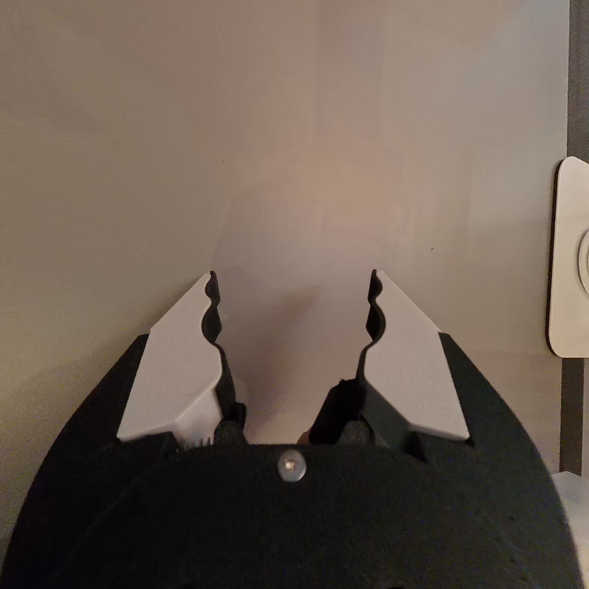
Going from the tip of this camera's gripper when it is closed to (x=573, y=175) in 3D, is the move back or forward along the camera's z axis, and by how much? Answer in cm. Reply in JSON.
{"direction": "forward", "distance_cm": 12.9}

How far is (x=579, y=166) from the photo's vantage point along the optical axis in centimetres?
28.5

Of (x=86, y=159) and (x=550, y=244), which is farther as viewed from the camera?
(x=550, y=244)

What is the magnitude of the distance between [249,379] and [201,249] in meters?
0.087

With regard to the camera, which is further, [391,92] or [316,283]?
[391,92]

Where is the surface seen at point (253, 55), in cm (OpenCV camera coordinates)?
(-2.6, -15.4, 15.9)

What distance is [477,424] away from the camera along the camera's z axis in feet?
0.199

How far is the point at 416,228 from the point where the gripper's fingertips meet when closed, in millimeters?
123

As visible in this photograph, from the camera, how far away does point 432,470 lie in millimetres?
49

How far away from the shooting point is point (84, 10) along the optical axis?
12.8cm

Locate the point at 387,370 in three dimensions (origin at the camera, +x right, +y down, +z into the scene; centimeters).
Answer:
(2.8, 2.3, 7.4)

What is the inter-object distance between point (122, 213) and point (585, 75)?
51.7 centimetres

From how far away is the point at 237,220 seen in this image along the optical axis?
157 mm

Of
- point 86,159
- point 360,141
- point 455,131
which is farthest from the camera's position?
point 455,131

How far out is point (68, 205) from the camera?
12.7 centimetres

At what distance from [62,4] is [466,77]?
0.297m

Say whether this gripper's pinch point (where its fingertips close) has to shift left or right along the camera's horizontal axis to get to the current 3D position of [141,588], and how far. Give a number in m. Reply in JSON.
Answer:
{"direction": "left", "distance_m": 0.023}

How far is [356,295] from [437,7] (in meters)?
0.261

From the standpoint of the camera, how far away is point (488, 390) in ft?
0.227

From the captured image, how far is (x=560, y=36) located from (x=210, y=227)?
1.461ft

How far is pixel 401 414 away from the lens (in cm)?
6.3

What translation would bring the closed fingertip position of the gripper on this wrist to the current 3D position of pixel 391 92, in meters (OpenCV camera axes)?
(0.077, -0.147, 0.045)

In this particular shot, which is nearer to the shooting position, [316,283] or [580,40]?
[316,283]

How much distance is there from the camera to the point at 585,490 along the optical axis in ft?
0.809

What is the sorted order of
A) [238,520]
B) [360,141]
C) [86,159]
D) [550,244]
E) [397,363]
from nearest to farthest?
1. [238,520]
2. [397,363]
3. [86,159]
4. [360,141]
5. [550,244]

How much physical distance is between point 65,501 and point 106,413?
0.71 inches

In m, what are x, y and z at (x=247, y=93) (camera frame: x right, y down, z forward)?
(-0.030, -0.129, 0.158)
